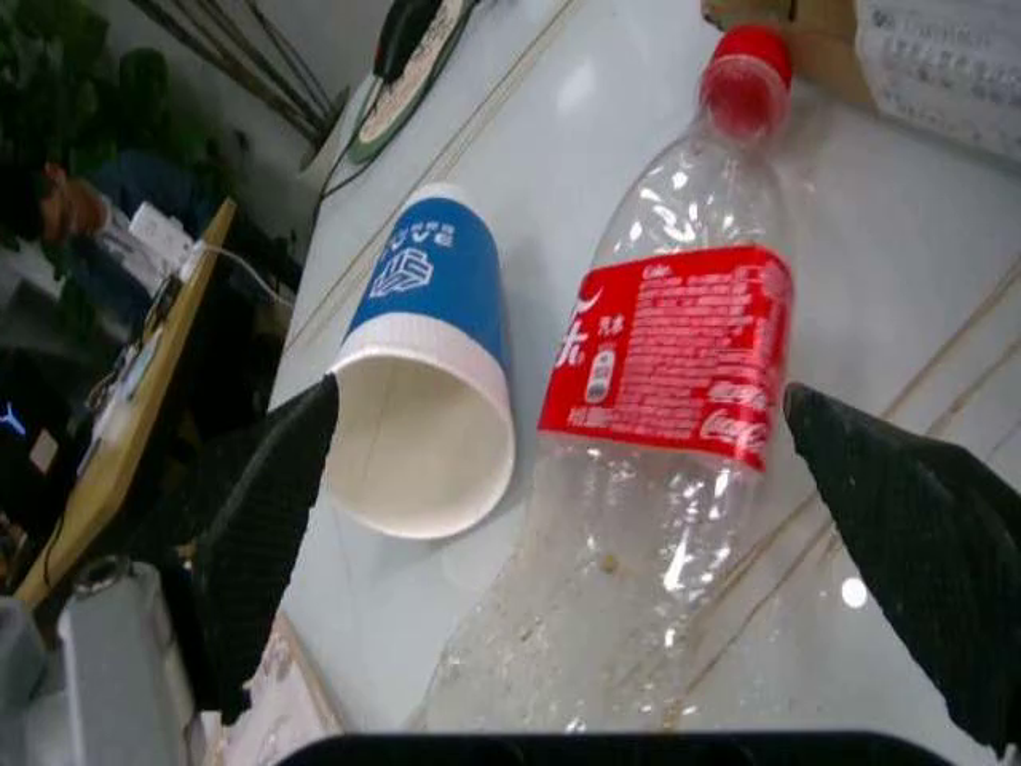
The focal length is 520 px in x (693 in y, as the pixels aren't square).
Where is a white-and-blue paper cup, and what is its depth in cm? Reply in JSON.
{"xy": [420, 463], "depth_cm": 23.8}
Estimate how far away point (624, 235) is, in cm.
17.2
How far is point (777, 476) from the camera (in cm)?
15.0
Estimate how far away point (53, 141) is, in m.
1.882
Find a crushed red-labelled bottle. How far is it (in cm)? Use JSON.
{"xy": [672, 355], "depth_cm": 14.1}
